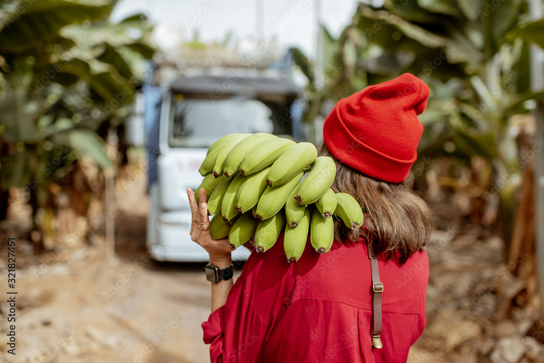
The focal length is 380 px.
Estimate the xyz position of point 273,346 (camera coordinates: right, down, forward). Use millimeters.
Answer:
(6, 501, 1141)

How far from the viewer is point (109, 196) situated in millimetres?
5305

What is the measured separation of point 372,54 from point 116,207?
7555mm

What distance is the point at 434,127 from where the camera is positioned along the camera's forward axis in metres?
6.35

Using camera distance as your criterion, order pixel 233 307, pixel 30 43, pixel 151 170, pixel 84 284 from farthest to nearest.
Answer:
pixel 151 170 → pixel 84 284 → pixel 30 43 → pixel 233 307

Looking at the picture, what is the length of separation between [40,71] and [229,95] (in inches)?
84.9

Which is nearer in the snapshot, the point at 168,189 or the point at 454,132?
the point at 454,132

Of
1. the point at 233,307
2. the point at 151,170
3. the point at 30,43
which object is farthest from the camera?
the point at 151,170

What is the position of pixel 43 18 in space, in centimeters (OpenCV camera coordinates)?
(-207, -148, 341)

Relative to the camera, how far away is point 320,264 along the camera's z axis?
112 centimetres

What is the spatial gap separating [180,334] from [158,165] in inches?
83.5

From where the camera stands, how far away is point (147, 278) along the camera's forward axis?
4829mm

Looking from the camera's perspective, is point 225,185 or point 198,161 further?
point 198,161

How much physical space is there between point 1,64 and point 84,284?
267cm

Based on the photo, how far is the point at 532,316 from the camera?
3272 millimetres

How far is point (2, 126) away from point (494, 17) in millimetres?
5177

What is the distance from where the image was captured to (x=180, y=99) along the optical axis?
4.93m

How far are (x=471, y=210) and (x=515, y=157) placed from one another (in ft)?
15.1

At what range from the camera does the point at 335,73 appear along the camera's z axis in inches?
241

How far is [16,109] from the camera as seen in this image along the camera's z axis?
388 cm

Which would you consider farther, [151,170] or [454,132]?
[151,170]

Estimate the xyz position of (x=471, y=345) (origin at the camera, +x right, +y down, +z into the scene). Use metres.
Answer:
(1.62, 1.33, 3.05)

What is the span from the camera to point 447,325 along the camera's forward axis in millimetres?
3421
